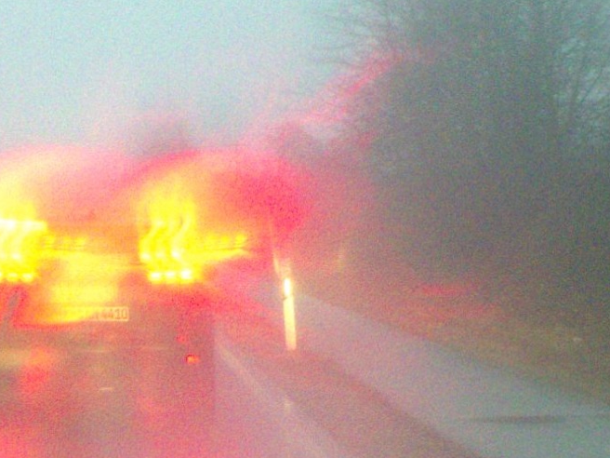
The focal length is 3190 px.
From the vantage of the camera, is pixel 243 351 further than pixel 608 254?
No

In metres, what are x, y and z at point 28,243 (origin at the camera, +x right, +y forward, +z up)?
(-1.86, 21.35, -0.10)

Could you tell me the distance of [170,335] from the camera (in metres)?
21.4

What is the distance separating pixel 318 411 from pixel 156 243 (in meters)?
1.58

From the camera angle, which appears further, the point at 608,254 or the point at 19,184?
the point at 608,254

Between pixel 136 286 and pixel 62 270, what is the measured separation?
1.68 feet

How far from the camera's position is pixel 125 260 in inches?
844

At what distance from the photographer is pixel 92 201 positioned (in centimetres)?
2156

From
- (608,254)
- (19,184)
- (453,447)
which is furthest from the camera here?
(608,254)

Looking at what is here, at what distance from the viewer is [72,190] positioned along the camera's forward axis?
21.6m

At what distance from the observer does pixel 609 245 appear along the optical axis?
154 feet

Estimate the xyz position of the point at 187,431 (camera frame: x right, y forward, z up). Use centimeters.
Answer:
(-79, 2137, -135)

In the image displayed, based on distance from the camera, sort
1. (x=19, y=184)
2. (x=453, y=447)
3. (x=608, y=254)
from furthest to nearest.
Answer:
(x=608, y=254)
(x=453, y=447)
(x=19, y=184)

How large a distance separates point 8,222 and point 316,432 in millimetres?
2505

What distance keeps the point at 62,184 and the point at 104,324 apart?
3.20 feet

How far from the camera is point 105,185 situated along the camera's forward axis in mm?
21402

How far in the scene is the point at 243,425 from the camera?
2146 cm

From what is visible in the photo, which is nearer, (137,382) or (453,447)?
(137,382)

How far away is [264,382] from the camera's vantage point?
21481 millimetres

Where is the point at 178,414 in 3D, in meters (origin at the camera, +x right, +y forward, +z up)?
(-0.85, 21.32, -1.23)

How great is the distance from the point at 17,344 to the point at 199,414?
4.32ft

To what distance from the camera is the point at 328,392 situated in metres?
21.4

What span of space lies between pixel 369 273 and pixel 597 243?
385 inches
